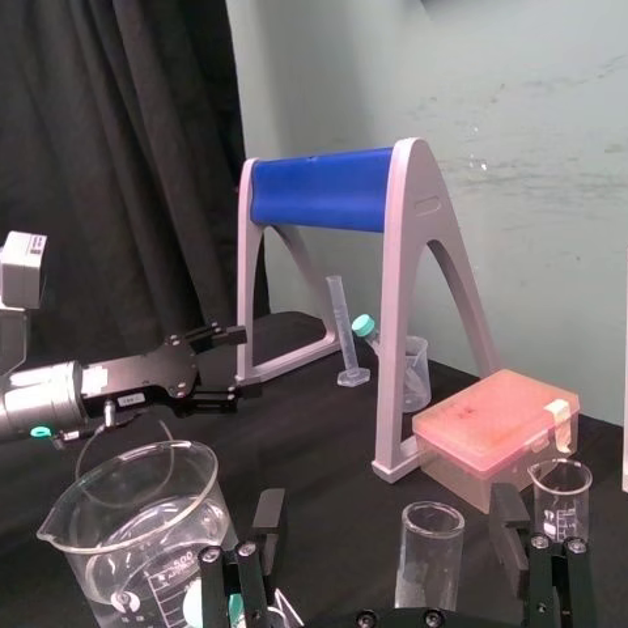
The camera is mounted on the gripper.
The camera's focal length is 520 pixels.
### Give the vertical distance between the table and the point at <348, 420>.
Its height is 0.0 cm.

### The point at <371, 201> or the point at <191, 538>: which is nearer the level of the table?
The point at <191, 538> is lower.

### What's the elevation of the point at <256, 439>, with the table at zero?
It's 0.0 cm up.

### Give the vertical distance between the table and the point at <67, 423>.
It's 10.4 cm up.

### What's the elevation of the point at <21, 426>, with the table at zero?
It's 11.3 cm up.

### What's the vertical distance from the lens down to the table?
It's 29.1 cm up.

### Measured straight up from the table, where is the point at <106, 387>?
It's 12.3 cm up.

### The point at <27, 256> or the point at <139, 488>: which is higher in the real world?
The point at <27, 256> is higher.

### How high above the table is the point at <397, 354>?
It's 11.1 cm up.

